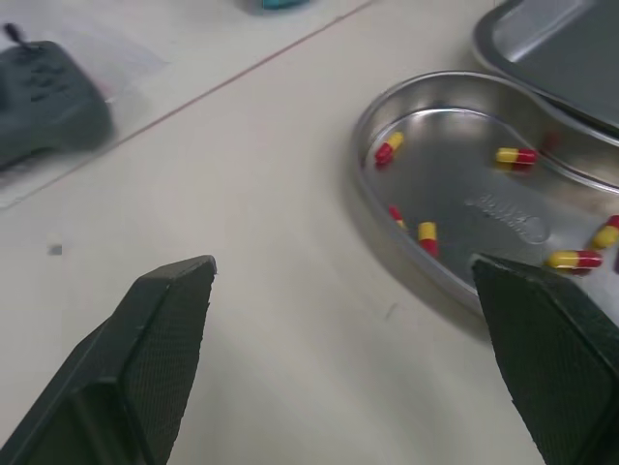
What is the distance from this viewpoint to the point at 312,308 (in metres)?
0.166

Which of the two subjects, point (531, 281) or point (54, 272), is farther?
point (54, 272)

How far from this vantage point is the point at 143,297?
0.070 meters

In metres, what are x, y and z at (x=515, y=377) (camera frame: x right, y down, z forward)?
(0.043, 0.030, 0.080)

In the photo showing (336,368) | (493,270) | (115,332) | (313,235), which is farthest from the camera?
(313,235)

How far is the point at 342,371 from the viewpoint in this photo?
0.150 meters

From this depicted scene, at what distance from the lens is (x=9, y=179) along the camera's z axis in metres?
0.241

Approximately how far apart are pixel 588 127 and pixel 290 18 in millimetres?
230

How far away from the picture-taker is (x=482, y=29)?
0.756ft

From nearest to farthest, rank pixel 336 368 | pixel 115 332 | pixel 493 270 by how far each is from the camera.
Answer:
pixel 115 332 → pixel 493 270 → pixel 336 368

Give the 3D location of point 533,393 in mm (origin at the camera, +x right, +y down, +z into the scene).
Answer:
(44, 31, 74)

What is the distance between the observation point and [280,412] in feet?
0.469

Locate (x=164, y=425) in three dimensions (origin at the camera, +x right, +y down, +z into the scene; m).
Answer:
(-0.027, 0.035, 0.070)

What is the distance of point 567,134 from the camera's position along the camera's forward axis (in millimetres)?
188

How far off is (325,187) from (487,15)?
0.519 ft

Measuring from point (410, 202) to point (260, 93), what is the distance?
0.131 m

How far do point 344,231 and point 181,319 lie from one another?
118mm

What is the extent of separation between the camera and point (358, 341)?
0.511 feet

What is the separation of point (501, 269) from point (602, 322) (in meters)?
0.024

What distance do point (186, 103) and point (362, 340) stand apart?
0.201 meters

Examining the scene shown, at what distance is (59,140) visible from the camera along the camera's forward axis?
221 millimetres

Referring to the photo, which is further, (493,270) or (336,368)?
(336,368)

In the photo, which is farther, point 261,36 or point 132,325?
point 261,36
